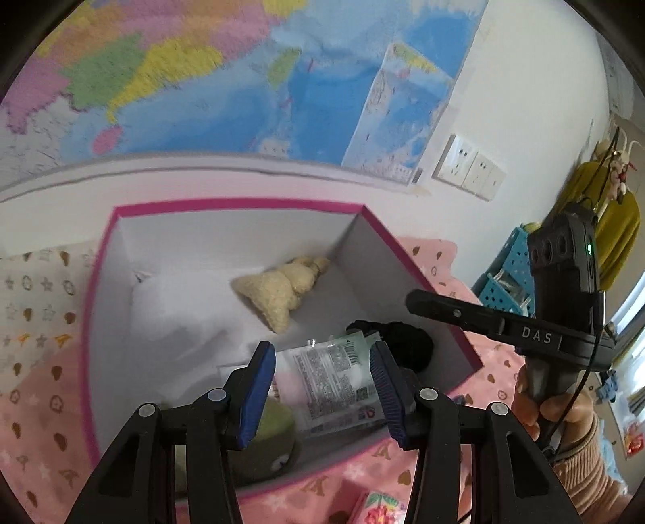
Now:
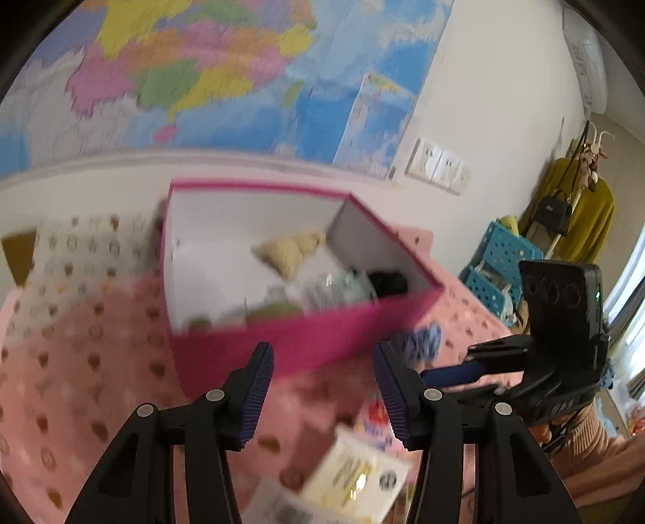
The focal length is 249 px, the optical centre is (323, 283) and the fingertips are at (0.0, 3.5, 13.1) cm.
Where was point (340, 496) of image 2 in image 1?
out of view
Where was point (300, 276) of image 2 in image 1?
[293, 326]
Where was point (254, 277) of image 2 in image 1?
[233, 328]
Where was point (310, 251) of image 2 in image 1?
[307, 289]
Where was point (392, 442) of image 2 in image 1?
out of view
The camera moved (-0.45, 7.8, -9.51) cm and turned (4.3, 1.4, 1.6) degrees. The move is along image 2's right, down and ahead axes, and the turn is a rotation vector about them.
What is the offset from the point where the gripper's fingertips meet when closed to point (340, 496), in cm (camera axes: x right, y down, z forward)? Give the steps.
In image 1: out of view, so can't triangulate
Depth ≈ 13.7 cm
Right of the camera ≈ 1.3 cm
Down from the camera ≈ 16.2 cm
Offset = (right, down, depth) - fingertips = (1.3, 16.2, 13.7) - (0.0, 3.5, 13.1) = (1.3, 12.7, 0.6) cm
Is that point where the fingertips would close? no
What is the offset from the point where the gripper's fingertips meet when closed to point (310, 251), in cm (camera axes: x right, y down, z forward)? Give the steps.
In image 1: (307, 289)
Lens distortion: small
With the camera's turn undone = (307, 289) rotated by (-4.3, -1.4, -1.6) degrees = (301, 308)
Disparity in y = 308 - 251 = 57 px
Pixels from centre = 308 - 283 = 25 px
Depth = (focal length × move down - pixels from centre × move ahead) / disparity = (249 × 7.8 - 25 × (-9.51)) / 57 = (1942.2 - (-237.75)) / 57 = 2179.95 / 57 = 38.2 cm
Right of the camera = (x - centre x) × depth / focal length = (310 - 323) × 38.2 / 249 = -2.0 cm
Down from the camera = (y - centre y) × depth / focal length = (251 - 283) × 38.2 / 249 = -4.9 cm
Offset = (right, down, depth) - fingertips = (-2.0, -4.9, 38.2) - (0.0, 3.5, 13.1) = (-2.0, -8.4, 25.1) cm
Is that point where the fingertips would close? no
